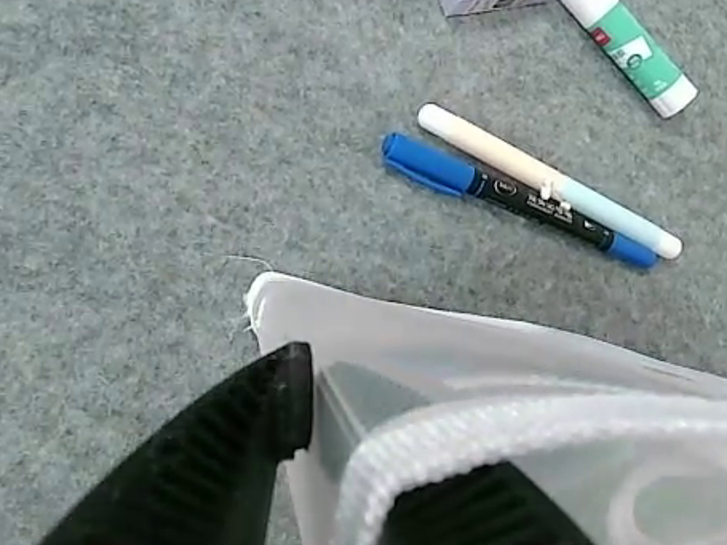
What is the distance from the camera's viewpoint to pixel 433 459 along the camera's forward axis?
0.332ft

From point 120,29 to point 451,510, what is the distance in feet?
0.730

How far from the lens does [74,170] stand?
25.1 centimetres

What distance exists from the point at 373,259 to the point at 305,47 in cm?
8.6

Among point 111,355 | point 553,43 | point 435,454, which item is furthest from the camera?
point 553,43

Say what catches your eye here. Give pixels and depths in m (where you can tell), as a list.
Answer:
- clear pouch (587, 419)
- glue stick (627, 42): 0.312 m
- blue pen (515, 198): 0.297 m
- cream pen (550, 182): 0.297 m
- grey mat (61, 66): 0.251 m

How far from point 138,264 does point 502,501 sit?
18.8 centimetres

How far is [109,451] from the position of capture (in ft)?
0.815

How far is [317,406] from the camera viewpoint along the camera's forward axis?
0.134 m

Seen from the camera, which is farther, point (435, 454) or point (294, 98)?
point (294, 98)

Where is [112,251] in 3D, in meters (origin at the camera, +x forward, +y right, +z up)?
(0.253, -0.088, 0.007)

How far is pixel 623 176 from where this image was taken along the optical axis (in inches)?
12.48

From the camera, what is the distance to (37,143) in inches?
9.75

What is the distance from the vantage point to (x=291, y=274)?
27.1cm

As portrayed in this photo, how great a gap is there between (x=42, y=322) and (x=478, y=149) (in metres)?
0.173

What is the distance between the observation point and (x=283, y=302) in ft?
0.868

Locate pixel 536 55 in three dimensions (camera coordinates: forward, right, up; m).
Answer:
(0.307, 0.074, 0.093)

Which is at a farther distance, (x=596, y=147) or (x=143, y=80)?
(x=596, y=147)
